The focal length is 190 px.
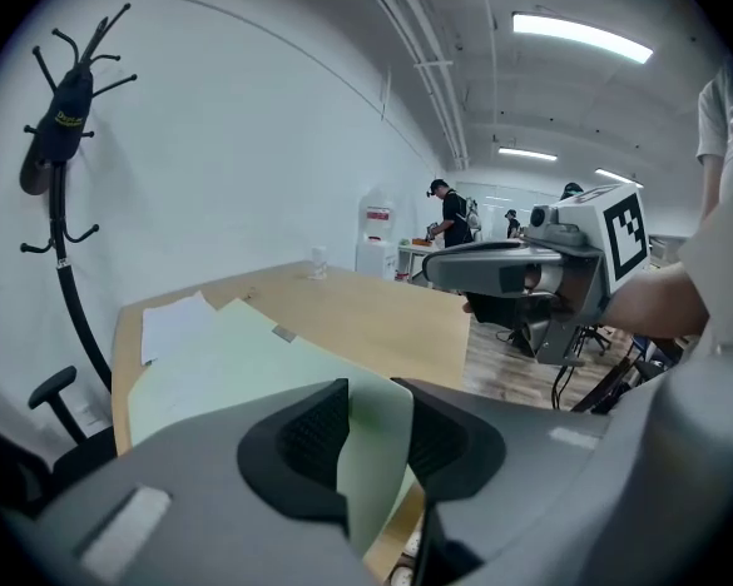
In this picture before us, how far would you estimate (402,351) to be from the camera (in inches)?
16.21

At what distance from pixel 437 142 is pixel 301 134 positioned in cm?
344.2

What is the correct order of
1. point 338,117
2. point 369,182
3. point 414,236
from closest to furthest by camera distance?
point 338,117 < point 369,182 < point 414,236

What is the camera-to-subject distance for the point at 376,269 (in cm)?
164.2

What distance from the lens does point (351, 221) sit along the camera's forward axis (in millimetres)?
1523

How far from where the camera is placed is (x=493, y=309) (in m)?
0.170

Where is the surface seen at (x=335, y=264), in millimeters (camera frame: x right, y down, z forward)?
(-250, -226, 1485)

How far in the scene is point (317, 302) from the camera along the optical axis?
0.619 m

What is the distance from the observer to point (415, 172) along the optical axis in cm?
239.2

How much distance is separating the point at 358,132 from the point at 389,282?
1.322 m

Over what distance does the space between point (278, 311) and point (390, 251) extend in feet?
4.221

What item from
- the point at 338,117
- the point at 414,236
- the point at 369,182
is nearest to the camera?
the point at 338,117

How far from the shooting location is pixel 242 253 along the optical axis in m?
0.825

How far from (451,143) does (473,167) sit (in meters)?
1.455

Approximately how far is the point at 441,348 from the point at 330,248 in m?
1.164

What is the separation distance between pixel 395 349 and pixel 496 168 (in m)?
5.278

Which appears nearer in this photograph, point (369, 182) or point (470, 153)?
point (369, 182)

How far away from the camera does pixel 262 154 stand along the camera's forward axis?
0.739m

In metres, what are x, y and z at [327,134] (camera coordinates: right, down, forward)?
(-0.256, -1.056, 1.023)

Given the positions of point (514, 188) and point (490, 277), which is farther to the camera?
point (514, 188)

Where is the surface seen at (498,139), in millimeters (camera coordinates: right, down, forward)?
(2723, -3158, 2772)

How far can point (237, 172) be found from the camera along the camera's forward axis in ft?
2.210
